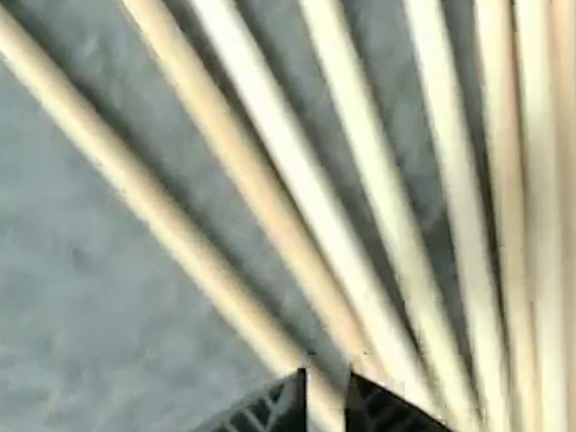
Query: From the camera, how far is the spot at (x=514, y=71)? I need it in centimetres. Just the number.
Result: 13.7
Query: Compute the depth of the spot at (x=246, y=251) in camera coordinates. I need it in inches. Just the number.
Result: 6.2
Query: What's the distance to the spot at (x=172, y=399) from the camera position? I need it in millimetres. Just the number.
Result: 172
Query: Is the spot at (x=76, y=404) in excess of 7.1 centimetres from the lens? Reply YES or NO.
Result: YES
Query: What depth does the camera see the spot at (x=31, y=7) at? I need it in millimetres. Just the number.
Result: 144
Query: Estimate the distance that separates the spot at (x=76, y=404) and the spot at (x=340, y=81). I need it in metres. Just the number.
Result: 0.095
